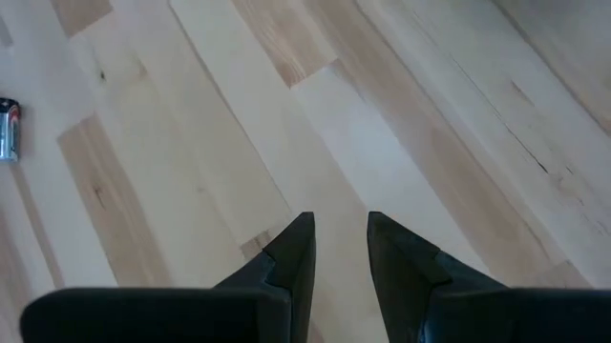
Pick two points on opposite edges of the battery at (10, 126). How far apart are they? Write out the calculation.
Physical size ≈ 5.1 cm
Edges: (10, 99), (10, 161)
Size in pixels = 161 - 99 = 62 px
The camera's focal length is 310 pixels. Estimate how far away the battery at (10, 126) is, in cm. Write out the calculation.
Distance from the camera = focal length · physical size / size in pixels = 310 · 5.1 / 62 = 25.5 cm
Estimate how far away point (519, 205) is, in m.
0.196
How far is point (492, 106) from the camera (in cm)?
20.9
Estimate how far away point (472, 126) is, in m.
0.208
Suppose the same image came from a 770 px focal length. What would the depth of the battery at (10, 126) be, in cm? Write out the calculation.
Distance from the camera = focal length · physical size / size in pixels = 770 · 5.1 / 62 = 63.3 cm
